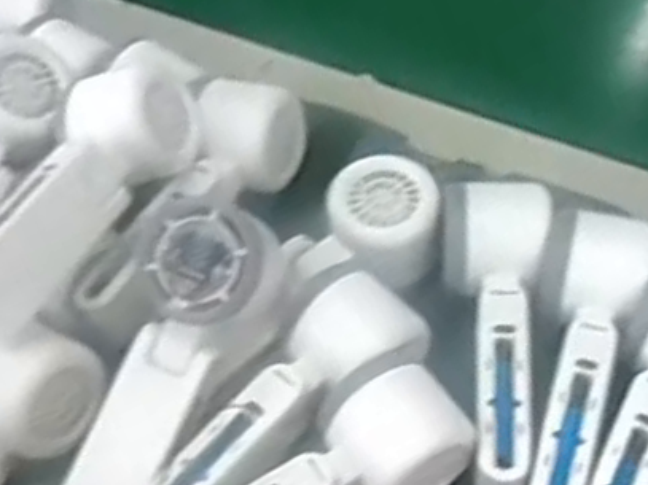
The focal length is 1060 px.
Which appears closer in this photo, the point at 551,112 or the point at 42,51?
the point at 42,51

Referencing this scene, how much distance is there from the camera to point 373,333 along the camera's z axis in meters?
0.496

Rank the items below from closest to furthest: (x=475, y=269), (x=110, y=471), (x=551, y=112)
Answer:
(x=110, y=471) → (x=475, y=269) → (x=551, y=112)

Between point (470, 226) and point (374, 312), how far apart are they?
0.069 meters

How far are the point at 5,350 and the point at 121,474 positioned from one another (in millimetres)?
77

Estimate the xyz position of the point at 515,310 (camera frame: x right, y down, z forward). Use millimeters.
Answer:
(91, 33, 503)

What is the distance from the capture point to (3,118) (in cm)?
54.6

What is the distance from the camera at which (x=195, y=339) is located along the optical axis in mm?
494

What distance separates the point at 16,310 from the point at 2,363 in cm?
2.5

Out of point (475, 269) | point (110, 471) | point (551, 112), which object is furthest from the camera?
point (551, 112)

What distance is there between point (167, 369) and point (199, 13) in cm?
72.2

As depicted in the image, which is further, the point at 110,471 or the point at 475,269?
the point at 475,269

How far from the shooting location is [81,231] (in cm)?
52.0

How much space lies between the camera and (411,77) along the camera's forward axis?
1083mm

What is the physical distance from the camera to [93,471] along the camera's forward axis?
0.477m

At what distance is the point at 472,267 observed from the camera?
52.6 centimetres

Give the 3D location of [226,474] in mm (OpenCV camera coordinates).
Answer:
(-43, 103, 467)

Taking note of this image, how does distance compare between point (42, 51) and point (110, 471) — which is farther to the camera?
point (42, 51)

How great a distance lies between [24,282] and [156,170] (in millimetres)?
89

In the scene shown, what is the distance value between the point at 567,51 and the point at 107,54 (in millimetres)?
498

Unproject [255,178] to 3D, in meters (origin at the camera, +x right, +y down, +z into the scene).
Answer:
(-0.036, -0.033, 0.577)

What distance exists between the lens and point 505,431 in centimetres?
46.9

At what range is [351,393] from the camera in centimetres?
48.9
